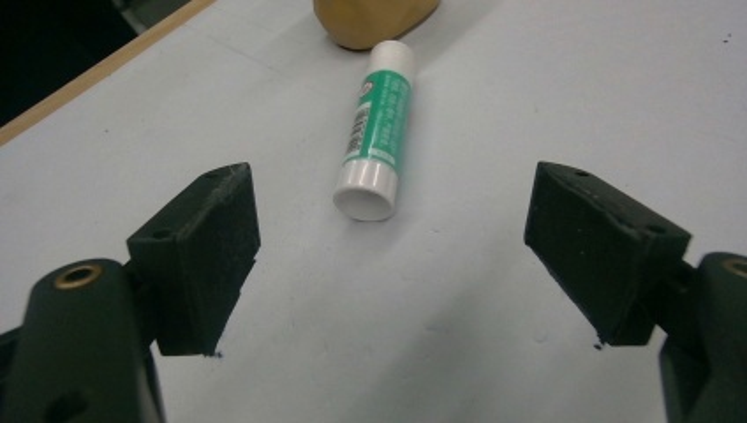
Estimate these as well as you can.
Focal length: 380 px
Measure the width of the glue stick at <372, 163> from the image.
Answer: 2.3 centimeters.
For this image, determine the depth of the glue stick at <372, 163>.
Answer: 15.5 centimeters.
